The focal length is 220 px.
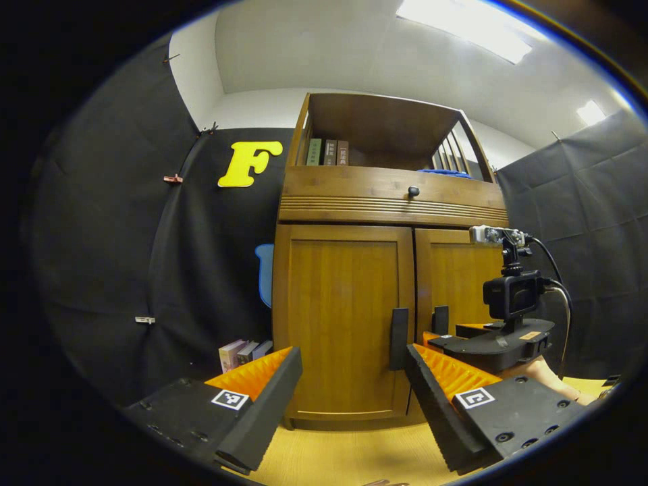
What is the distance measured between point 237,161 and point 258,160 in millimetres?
114

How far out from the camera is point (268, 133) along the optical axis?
3.381 ft

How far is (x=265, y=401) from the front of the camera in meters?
0.074

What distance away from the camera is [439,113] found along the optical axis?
622 millimetres

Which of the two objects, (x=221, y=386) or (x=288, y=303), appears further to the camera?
(x=288, y=303)

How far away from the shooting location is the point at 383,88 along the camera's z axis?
5.272 ft

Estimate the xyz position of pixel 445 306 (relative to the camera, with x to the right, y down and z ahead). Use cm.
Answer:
(23.0, 14.1, 35.1)

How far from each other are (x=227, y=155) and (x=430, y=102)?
2135 mm

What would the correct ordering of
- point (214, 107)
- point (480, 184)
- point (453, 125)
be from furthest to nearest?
point (214, 107) → point (453, 125) → point (480, 184)

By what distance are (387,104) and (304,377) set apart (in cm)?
99.5

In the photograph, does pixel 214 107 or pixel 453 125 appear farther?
pixel 214 107

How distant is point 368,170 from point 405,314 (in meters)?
0.361

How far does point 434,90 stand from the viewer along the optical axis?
57.34 inches

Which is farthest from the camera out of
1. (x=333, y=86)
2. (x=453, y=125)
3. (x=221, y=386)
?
(x=333, y=86)

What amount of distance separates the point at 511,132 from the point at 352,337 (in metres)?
3.202

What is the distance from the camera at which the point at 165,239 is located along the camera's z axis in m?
0.783

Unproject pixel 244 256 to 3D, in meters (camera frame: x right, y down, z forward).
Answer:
(-0.335, 0.064, 0.863)

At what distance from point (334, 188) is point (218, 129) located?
1090mm

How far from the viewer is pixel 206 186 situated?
897 millimetres

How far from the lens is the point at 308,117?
0.691 meters

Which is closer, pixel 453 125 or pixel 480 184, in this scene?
pixel 480 184

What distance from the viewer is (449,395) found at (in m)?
0.063

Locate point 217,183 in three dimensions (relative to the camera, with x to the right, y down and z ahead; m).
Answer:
(-0.516, -0.321, 0.911)
